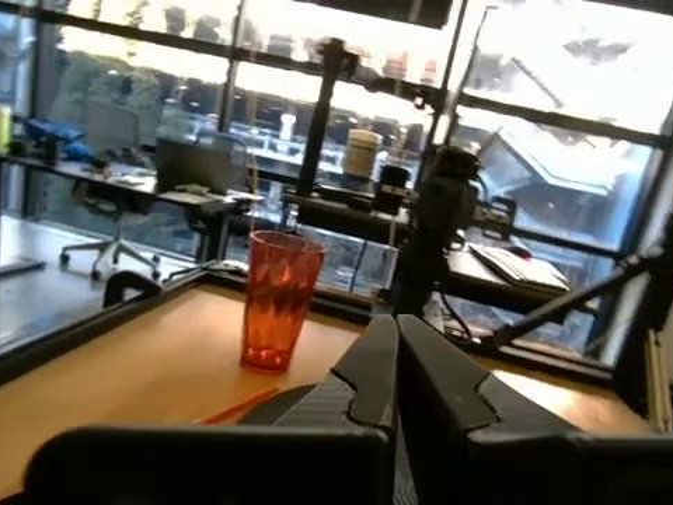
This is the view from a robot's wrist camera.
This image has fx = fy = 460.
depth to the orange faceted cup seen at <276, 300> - 51.8 cm
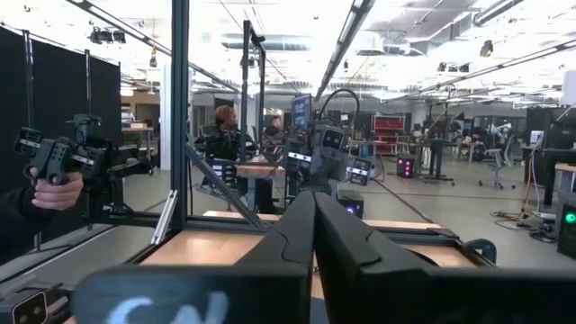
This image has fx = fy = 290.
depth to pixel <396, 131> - 473.6 cm
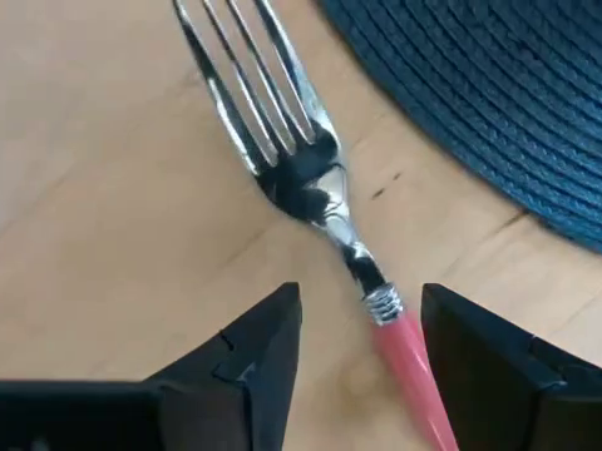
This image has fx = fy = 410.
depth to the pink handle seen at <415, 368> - 15.3 cm
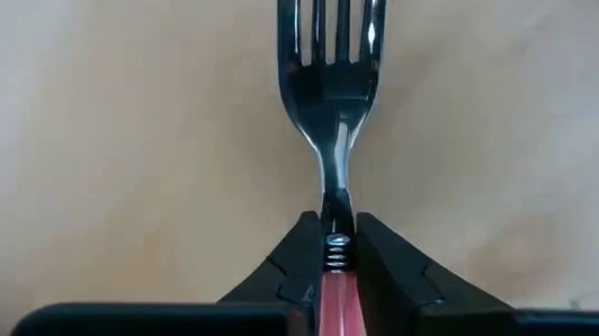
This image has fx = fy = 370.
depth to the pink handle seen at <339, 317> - 9.1 cm
